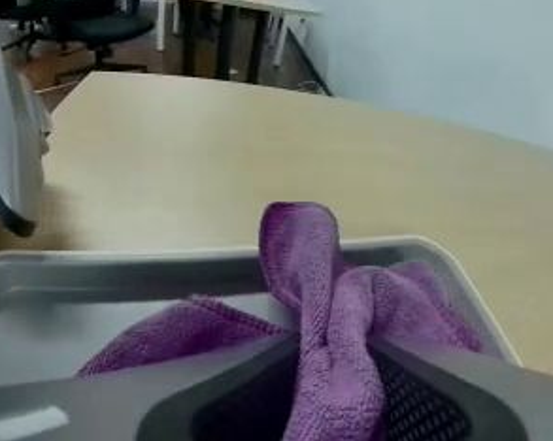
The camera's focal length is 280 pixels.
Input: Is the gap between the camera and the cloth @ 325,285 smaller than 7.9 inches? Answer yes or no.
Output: yes
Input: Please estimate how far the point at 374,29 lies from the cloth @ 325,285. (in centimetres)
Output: 184.5 centimetres
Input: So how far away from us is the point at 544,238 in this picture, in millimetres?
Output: 236 millimetres
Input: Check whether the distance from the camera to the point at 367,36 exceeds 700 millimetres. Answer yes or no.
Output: yes
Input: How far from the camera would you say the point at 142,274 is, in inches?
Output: 5.1 inches
